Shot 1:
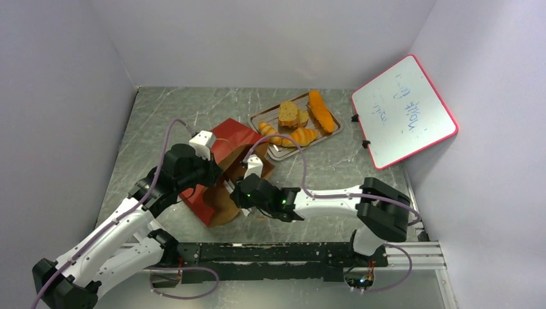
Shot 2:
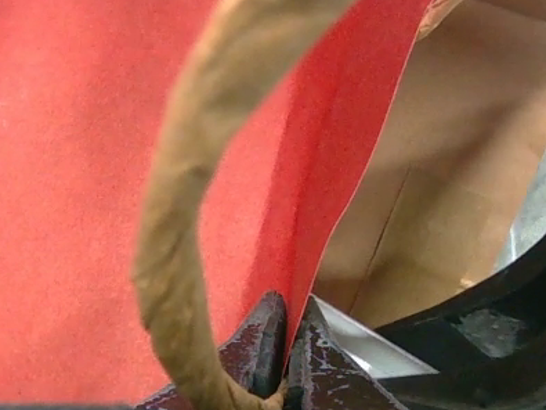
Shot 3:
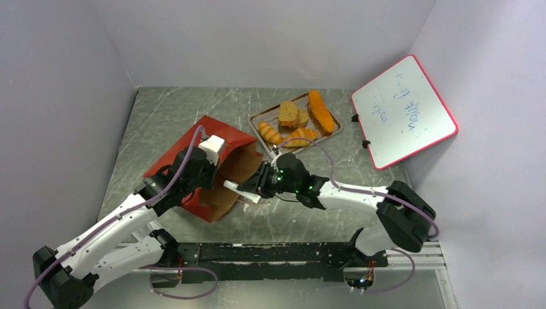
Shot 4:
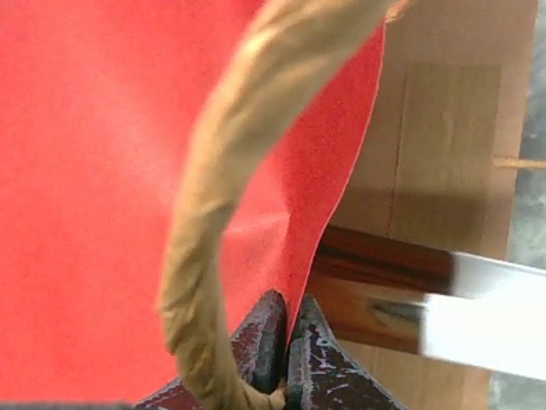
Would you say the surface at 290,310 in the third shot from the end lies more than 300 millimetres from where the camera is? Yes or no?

No.

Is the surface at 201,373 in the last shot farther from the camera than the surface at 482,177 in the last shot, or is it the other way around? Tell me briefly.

Farther: the surface at 482,177 in the last shot

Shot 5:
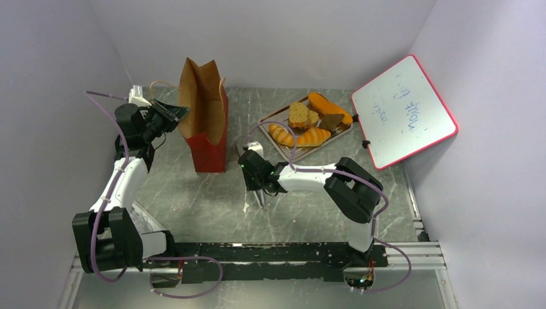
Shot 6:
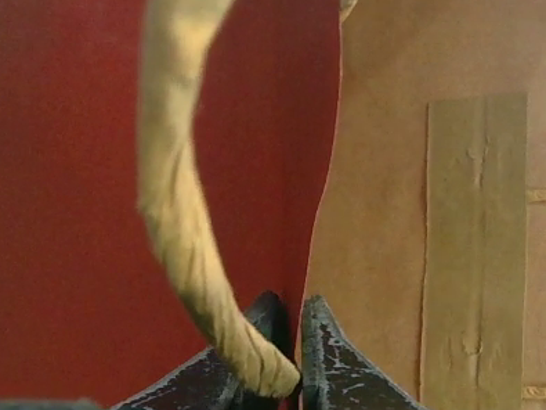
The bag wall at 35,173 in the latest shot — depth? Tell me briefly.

About 225 millimetres from the camera.

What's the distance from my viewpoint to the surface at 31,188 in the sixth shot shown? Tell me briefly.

Roughly 224 millimetres from the viewpoint.

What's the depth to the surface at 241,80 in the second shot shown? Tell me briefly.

65 millimetres.

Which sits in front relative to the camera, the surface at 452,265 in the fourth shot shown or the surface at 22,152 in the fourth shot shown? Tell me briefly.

The surface at 452,265 in the fourth shot shown is closer.

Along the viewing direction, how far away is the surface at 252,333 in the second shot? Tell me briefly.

111 millimetres, roughly.

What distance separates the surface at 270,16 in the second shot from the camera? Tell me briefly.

The surface at 270,16 in the second shot sits about 63 millimetres away.

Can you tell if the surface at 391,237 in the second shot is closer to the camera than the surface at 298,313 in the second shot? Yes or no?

No.

